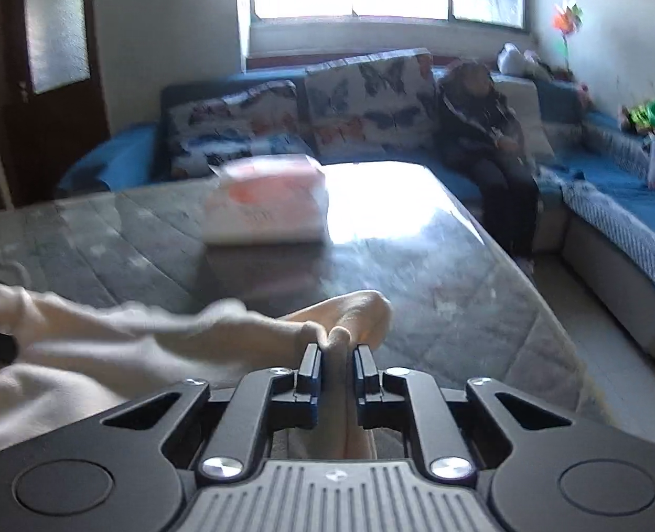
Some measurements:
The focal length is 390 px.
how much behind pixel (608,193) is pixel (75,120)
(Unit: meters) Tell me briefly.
Behind pixel (608,193), at a greater camera distance, sits pixel (75,120), by 0.62m.
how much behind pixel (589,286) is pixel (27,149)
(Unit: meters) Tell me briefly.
Behind pixel (589,286), at a greater camera distance, sits pixel (27,149), by 0.61m.
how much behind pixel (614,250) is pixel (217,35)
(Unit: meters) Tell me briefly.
Behind pixel (614,250), at a greater camera distance, sits pixel (217,35), by 0.55m.
